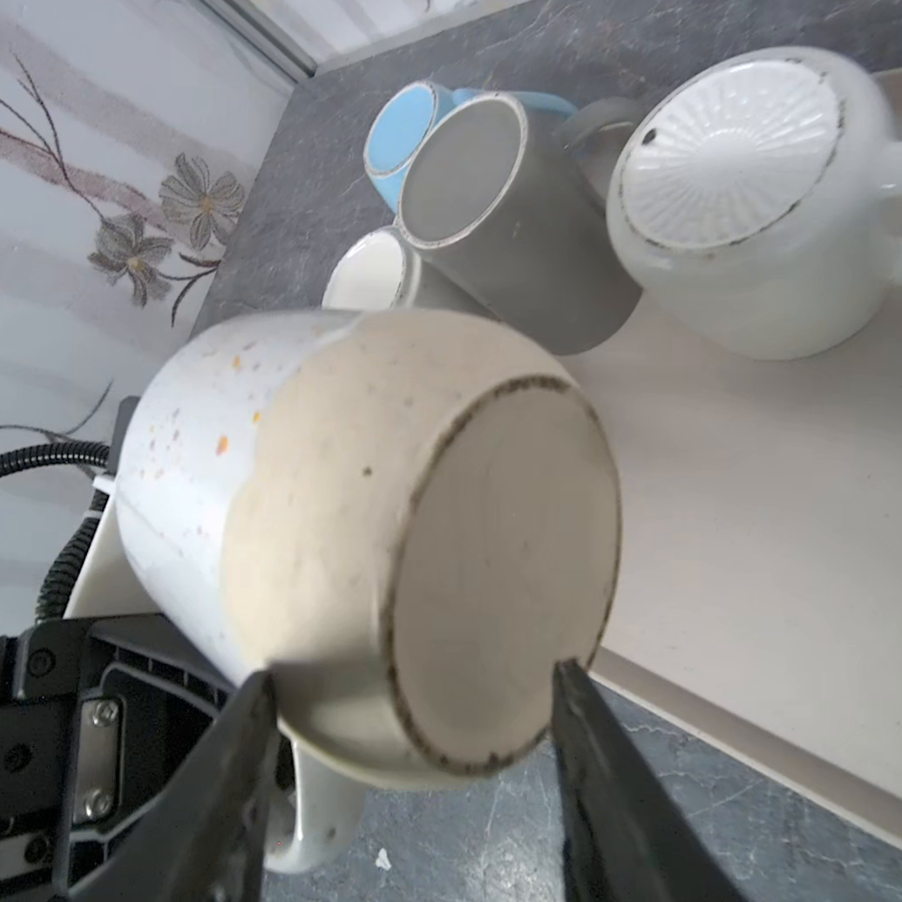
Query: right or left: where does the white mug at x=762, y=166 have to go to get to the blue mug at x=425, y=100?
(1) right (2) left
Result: (2) left
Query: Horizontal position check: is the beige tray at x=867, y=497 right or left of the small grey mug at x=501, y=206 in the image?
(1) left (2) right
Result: (2) right
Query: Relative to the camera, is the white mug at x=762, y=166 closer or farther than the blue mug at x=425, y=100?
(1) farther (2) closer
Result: (2) closer
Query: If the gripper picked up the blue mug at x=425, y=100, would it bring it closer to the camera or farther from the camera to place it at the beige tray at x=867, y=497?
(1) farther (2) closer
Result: (2) closer
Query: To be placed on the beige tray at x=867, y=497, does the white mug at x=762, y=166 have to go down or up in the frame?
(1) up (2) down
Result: (2) down
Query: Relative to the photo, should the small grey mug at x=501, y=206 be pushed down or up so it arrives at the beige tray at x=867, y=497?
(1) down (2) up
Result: (1) down
